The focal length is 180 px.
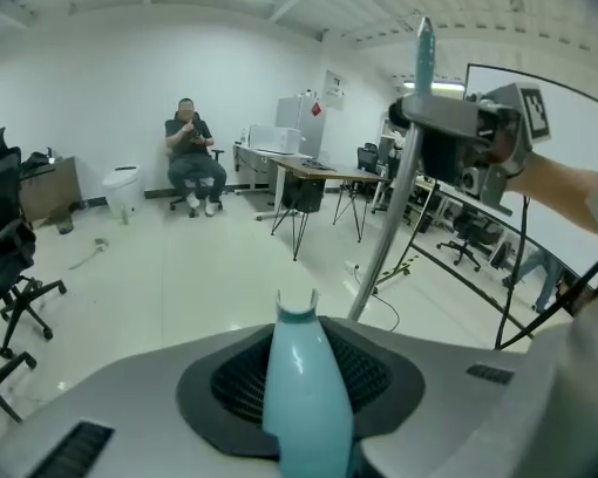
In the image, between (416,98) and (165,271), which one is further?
(165,271)

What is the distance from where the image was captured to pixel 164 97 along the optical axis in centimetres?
146.1

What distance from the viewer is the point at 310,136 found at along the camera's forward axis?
2.242m

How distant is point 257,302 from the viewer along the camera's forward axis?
103.8 centimetres

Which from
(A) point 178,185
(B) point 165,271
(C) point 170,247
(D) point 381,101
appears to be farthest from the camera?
(D) point 381,101

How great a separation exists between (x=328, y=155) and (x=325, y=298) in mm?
2715

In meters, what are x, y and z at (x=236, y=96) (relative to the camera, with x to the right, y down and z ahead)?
(-0.833, -1.905, 1.892)

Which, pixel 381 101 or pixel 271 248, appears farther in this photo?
pixel 381 101

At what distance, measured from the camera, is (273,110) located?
2242 mm

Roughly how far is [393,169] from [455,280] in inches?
68.15

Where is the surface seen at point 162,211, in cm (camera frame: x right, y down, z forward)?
(-162.5, -32.2, 177.7)

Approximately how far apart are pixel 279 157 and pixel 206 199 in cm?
107.1

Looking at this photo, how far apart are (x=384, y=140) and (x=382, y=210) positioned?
75.08 inches

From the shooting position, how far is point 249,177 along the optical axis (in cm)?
263.5

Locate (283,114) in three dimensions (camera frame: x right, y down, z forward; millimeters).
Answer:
(-219, -1765, 2173)

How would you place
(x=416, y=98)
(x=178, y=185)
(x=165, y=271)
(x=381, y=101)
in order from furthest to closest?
1. (x=381, y=101)
2. (x=178, y=185)
3. (x=165, y=271)
4. (x=416, y=98)

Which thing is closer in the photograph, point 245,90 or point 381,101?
point 245,90

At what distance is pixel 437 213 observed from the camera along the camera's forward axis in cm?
291.7

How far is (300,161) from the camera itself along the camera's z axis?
4.764 ft

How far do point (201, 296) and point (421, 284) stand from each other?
70.30 inches

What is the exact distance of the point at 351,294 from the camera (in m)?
1.218

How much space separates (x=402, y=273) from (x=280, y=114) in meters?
2.543

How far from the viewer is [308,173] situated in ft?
3.328
